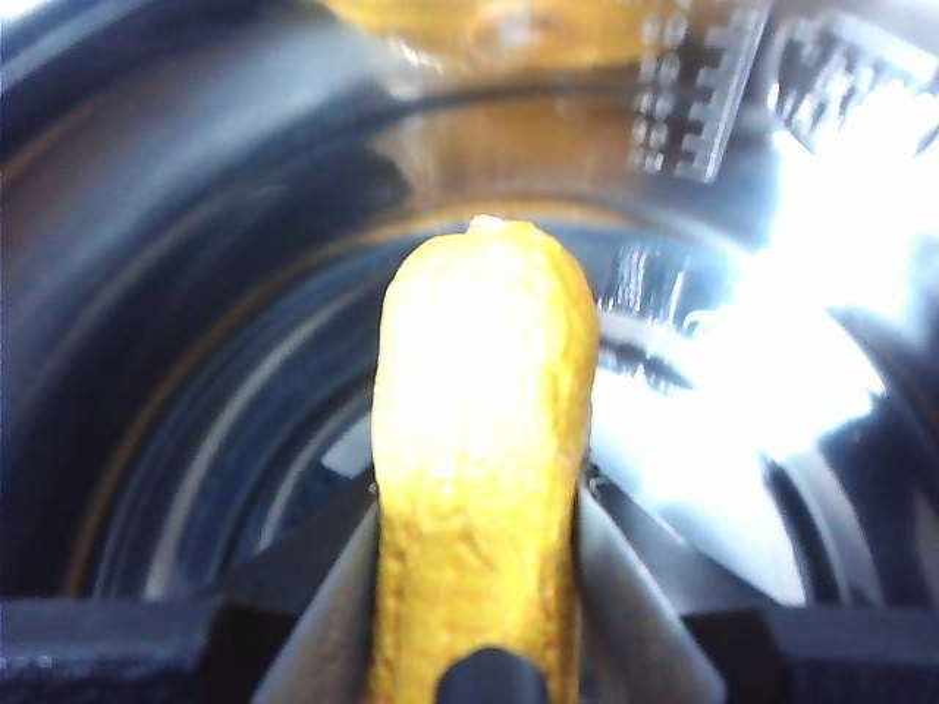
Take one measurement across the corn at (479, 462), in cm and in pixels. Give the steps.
Actual size ≈ 3.3 cm
Edge pixels: (373, 457), (580, 468)
Size in pixels = √((580 − 373)² + (468 − 457)²) = 207 px
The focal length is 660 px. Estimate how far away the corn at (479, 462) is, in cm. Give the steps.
Distance from the camera = focal length × actual size / size in pixels = 660 × 3.3 / 207 = 10.5 cm
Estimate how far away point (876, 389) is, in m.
0.12
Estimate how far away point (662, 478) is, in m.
0.14
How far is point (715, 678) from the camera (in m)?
0.07
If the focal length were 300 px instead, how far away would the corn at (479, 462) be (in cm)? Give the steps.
Distance from the camera = focal length × actual size / size in pixels = 300 × 3.3 / 207 = 4.8 cm
